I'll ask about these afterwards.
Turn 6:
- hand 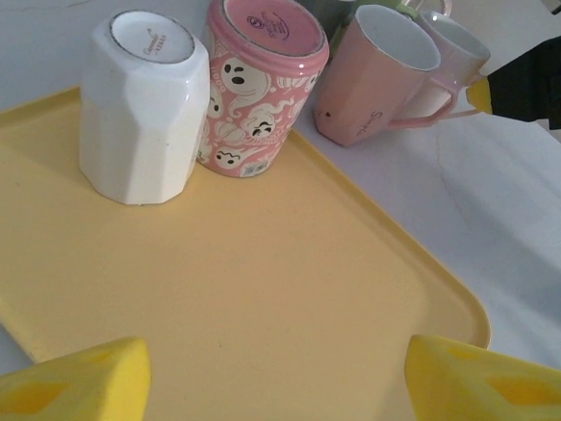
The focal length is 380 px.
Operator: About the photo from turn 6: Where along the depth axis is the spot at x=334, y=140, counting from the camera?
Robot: 38.5 centimeters
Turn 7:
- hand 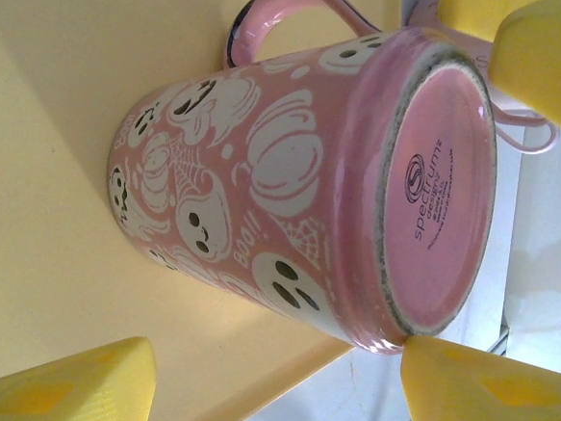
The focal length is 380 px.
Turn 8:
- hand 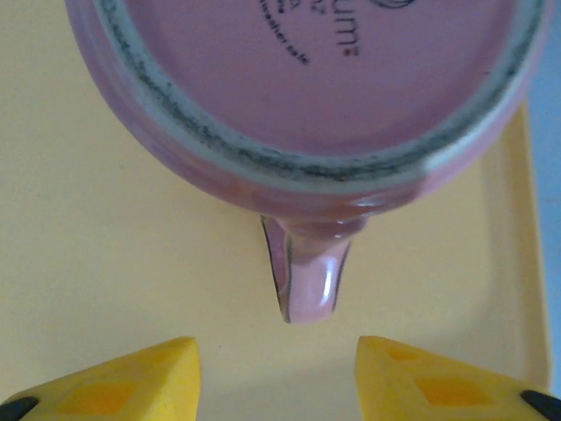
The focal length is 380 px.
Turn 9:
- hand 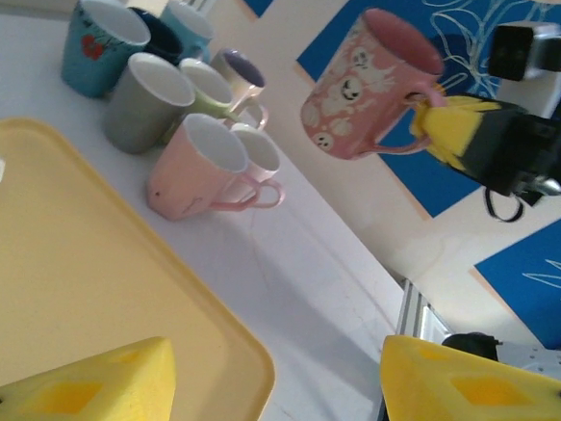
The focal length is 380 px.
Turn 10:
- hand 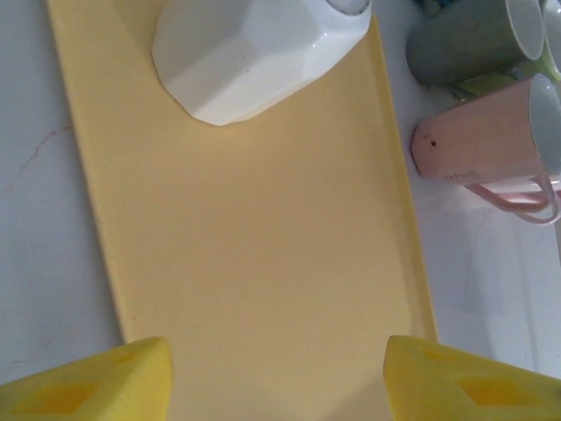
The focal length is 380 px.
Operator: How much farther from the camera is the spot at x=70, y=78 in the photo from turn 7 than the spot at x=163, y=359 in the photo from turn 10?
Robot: 4.9 centimeters
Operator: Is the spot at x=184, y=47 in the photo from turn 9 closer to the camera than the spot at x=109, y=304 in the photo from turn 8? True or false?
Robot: false
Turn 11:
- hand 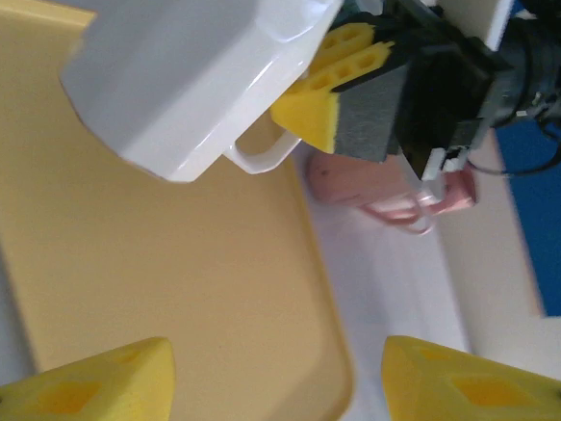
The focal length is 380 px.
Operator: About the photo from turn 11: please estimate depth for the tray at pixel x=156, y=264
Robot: 26.6 centimeters
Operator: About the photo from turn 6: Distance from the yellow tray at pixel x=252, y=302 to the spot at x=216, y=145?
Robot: 12.1 centimeters
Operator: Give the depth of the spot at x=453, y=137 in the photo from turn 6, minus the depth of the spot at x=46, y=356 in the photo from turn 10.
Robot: 30.4 centimeters
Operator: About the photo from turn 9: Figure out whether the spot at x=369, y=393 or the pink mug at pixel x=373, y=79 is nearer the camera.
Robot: the pink mug at pixel x=373, y=79
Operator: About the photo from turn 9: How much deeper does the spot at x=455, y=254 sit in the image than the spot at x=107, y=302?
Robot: 42.6 centimeters
